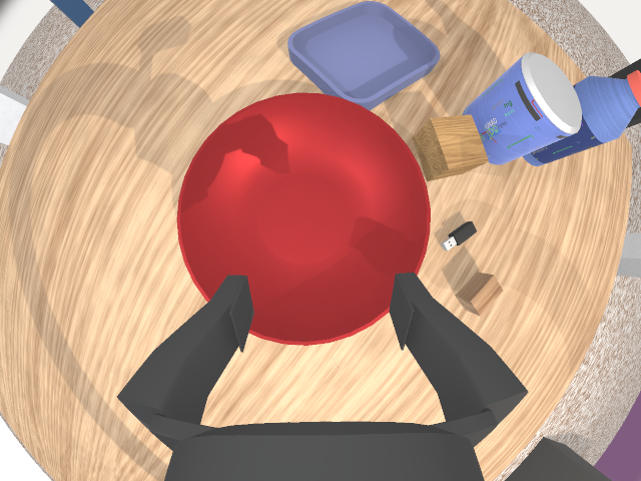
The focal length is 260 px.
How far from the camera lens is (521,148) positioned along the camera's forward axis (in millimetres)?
171

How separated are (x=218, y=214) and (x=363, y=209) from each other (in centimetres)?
12.1

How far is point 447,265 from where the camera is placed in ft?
0.734

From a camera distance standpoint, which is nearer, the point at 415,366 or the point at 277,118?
the point at 277,118

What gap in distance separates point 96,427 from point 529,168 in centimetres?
68.1

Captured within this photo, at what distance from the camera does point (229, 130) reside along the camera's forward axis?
0.185 m

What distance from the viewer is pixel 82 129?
218mm

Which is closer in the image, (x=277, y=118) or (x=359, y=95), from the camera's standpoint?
(x=277, y=118)

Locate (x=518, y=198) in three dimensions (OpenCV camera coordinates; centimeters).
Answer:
(21.6, -4.5, 22.6)

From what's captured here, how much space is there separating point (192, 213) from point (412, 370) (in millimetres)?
242

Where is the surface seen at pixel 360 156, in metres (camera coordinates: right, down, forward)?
(0.033, -0.070, 0.208)

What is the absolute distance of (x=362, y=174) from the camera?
0.213m

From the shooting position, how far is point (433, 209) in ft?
0.735

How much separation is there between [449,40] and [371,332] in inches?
13.70

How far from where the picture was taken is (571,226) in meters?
0.228

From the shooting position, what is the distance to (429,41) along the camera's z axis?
206 mm
